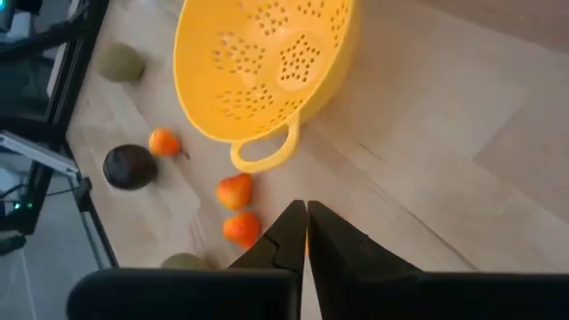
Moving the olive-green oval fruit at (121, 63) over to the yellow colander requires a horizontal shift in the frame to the right.
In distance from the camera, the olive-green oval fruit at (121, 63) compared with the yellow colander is farther.
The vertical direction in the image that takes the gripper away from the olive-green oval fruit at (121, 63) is down.
